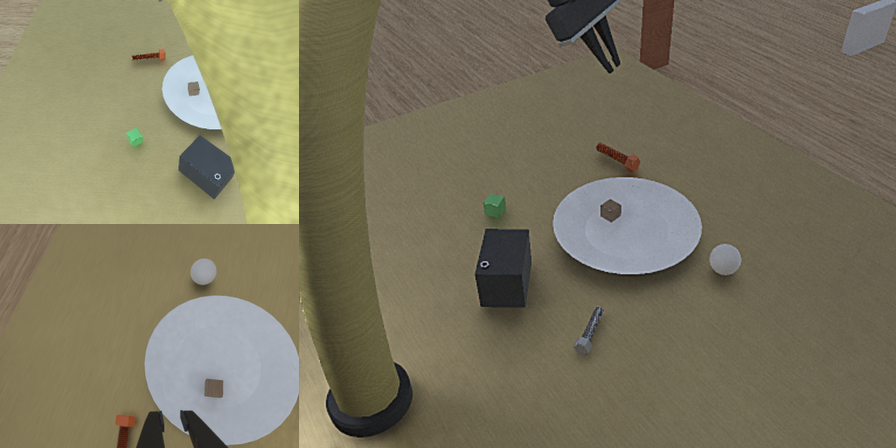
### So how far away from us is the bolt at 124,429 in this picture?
324 mm.

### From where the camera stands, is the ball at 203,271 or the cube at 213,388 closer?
The cube.

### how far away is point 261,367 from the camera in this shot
341 mm.

